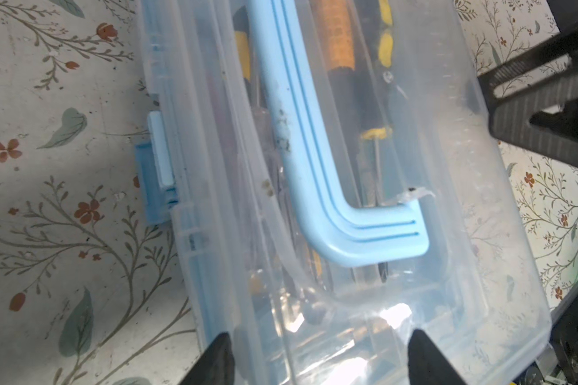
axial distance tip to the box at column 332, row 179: 2.8 cm
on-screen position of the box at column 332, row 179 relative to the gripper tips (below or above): above
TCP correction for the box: 0.6 cm to the right, 4.2 cm up
